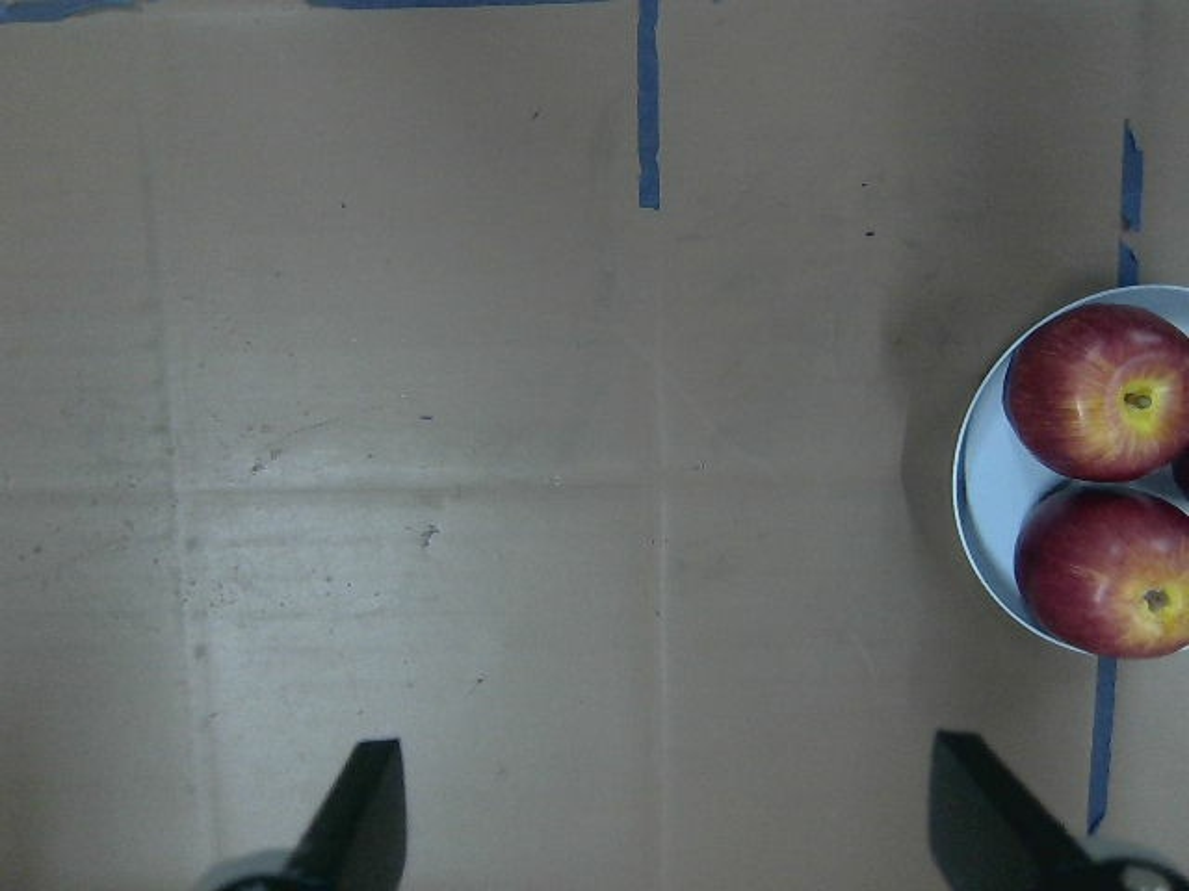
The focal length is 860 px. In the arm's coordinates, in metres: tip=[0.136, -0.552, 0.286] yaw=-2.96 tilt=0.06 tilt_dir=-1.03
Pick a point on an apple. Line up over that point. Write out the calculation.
Apple: pixel (1097, 388)
Going straight down, the gripper lands at: (635, 528)
Offset right in the image ≈ 0.193 m
Offset up in the image ≈ 0.067 m
Image right, in the arm's axes = (cos(yaw), sin(yaw)) = (cos(-2.96), sin(-2.96)) = (-0.984, -0.181)
Image up, in the arm's axes = (-sin(yaw), cos(yaw)) = (0.181, -0.984)
Move = offset right × image right + offset up × image up = 0.193 × (-0.984, -0.181) + 0.067 × (0.181, -0.984) = (-0.178, -0.101) m
New position = tip + move = (0.136, -0.552) + (-0.178, -0.101) = (-0.042, -0.653) m
Distance to move = √((-0.178)² + (-0.101)²) = 0.205 m
Lined up before moving (within 0.02 m)? 0.205 ≥ 0.02, so no
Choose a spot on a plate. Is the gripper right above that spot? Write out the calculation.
Plate: pixel (1000, 481)
Going straight down, the gripper lands at: (635, 528)
Offset right in the image ≈ 0.181 m
Offset up in the image ≈ 0.023 m
Image right, in the arm's axes = (cos(yaw), sin(yaw)) = (cos(-2.96), sin(-2.96)) = (-0.984, -0.181)
Image up, in the arm's axes = (-sin(yaw), cos(yaw)) = (0.181, -0.984)
Move = offset right × image right + offset up × image up = 0.181 × (-0.984, -0.181) + 0.023 × (0.181, -0.984) = (-0.174, -0.055) m
New position = tip + move = (0.136, -0.552) + (-0.174, -0.055) = (-0.038, -0.607) m
Distance to move = √((-0.174)² + (-0.055)²) = 0.182 m
Lined up (within 0.02 m)? 0.182 ≥ 0.02, so no
